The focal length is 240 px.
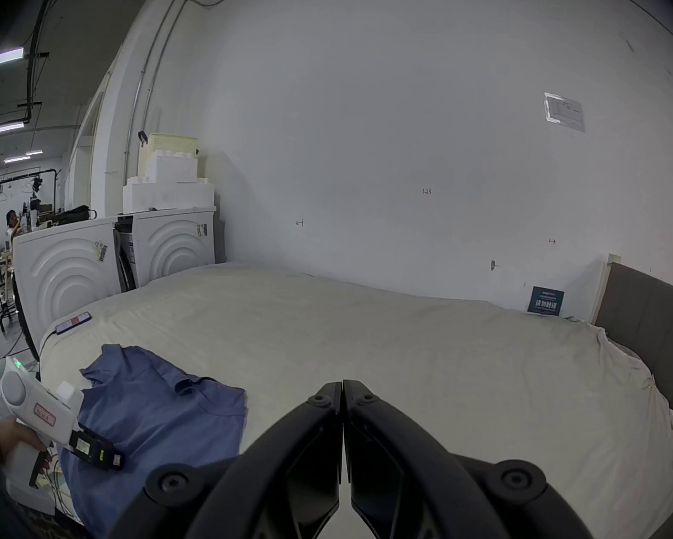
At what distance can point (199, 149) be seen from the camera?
1.556 m

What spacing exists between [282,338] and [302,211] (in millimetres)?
828

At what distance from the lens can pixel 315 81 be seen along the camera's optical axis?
1.081 meters

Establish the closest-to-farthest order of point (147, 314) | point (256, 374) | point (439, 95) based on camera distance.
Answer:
point (256, 374) < point (147, 314) < point (439, 95)

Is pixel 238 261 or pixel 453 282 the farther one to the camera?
pixel 238 261

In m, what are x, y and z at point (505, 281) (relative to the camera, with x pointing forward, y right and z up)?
(0.903, 0.757, -0.048)

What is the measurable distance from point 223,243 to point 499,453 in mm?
1771

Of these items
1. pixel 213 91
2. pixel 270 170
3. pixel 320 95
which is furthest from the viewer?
pixel 213 91

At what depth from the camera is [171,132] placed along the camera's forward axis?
1632 millimetres

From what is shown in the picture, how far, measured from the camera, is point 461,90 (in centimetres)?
80.7

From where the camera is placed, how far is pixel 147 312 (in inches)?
26.25

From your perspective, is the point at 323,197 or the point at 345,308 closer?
the point at 345,308

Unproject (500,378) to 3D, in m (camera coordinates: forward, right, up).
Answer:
(0.439, 0.384, -0.254)

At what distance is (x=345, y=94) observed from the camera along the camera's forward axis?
103.6 cm

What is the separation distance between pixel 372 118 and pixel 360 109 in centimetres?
8.5

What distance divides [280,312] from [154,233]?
889mm

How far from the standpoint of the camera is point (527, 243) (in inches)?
32.78

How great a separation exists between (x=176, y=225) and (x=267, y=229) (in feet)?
1.767

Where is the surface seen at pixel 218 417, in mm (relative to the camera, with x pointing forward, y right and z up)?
(337, -209, -254)

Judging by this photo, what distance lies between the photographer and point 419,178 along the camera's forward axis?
0.989 meters

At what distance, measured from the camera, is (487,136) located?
0.816 meters

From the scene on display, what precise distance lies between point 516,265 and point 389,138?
821mm

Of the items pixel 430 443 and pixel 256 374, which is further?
pixel 256 374
